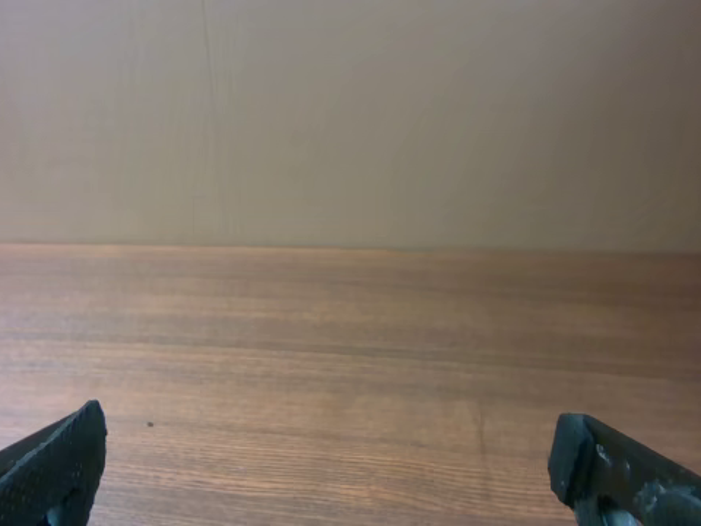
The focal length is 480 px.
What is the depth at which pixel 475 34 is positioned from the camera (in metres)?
0.518

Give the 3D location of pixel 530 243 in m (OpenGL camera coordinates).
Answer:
(0.233, 0.025, -0.620)

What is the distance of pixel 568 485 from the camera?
0.309 ft

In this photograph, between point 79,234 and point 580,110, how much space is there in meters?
0.676

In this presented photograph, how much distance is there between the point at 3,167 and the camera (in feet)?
2.064

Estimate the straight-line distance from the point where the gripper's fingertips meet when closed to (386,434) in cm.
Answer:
26.3

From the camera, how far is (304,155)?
59.2 cm

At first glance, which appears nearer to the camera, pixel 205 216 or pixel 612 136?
pixel 612 136

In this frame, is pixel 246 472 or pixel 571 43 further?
pixel 571 43

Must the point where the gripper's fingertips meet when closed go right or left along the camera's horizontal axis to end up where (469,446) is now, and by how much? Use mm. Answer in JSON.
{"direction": "right", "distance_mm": 86}

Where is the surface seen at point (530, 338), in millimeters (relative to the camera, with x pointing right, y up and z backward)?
(167, -70, -445)

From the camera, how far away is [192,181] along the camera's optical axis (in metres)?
0.618

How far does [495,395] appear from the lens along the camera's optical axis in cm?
37.8

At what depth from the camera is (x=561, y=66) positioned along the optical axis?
0.526 meters

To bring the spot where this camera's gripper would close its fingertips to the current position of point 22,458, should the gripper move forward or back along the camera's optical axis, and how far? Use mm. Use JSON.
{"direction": "back", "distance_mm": 25}

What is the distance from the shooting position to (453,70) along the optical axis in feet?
1.760

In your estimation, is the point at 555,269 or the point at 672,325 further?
the point at 555,269

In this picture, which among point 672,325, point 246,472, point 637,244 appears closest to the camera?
point 246,472

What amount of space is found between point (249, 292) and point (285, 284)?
0.142 ft

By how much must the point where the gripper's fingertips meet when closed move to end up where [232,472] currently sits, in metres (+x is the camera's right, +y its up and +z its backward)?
(-0.075, -0.105, -0.217)

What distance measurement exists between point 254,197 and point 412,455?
0.405 meters

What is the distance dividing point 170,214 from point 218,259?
0.102 m

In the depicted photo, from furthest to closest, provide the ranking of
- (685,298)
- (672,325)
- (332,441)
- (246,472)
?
(685,298), (672,325), (332,441), (246,472)

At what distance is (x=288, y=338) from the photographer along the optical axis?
45.2 cm

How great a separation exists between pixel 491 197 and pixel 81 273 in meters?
0.522

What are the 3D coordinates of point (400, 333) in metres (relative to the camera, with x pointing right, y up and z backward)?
(0.048, -0.068, -0.455)

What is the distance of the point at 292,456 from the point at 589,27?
20.38 inches
